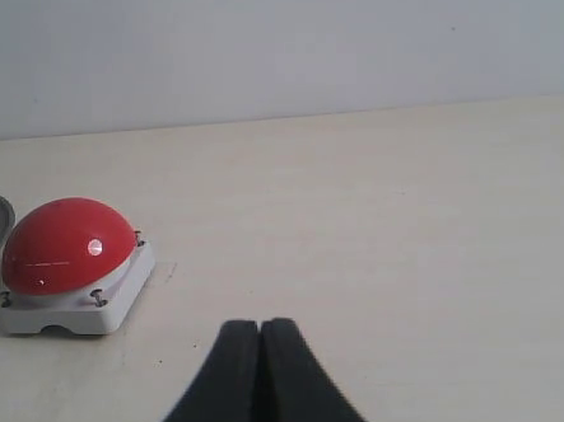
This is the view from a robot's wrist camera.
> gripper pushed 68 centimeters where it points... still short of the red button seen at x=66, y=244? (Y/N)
N
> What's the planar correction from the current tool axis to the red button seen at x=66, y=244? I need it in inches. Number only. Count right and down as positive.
-4.7, 4.1
